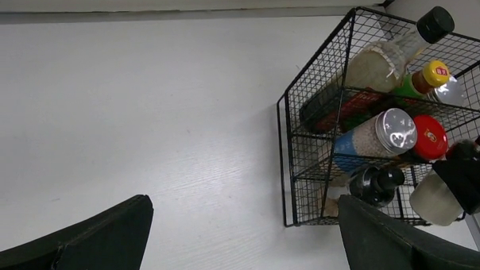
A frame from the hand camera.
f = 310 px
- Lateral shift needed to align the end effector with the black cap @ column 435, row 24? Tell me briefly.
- From here, 7.3 in right.
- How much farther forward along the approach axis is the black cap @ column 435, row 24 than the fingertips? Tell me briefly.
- 8.8 in ahead.
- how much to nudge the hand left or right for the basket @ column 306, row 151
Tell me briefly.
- 3.7 in right, approximately.
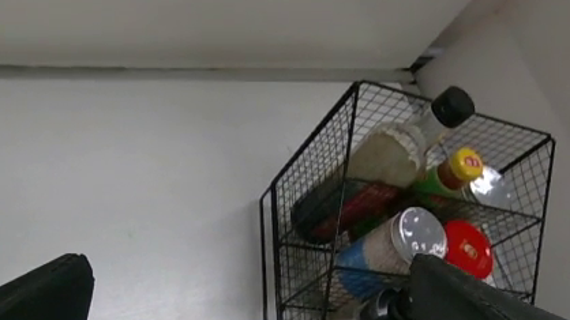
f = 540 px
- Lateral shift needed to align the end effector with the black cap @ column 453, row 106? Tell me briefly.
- From here, 6.2 in right.
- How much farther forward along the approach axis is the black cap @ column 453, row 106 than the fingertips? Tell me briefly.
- 10.2 in ahead.
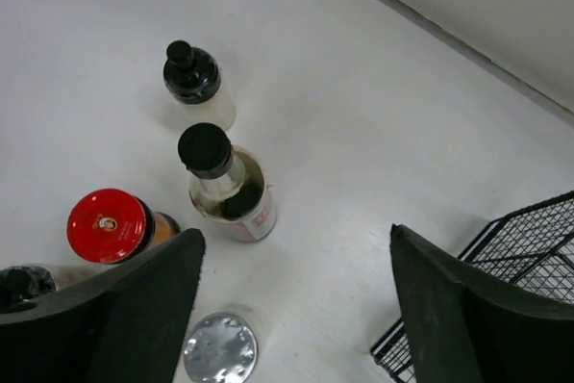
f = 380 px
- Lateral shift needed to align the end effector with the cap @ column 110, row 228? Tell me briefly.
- From here, 6.5 in left.
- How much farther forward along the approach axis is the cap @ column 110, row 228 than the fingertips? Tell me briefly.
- 3.9 in ahead.
